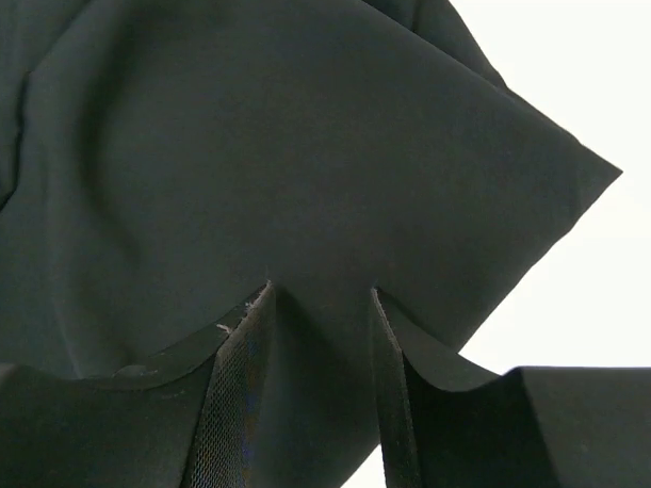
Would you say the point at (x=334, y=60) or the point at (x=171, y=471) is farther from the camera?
the point at (x=334, y=60)

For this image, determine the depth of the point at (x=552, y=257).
18.1 centimetres

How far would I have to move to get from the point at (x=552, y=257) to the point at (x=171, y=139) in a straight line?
16.8 centimetres

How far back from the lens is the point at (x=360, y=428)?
16.3 centimetres

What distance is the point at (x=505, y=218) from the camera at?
15.7 centimetres

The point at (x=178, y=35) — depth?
16.3 centimetres

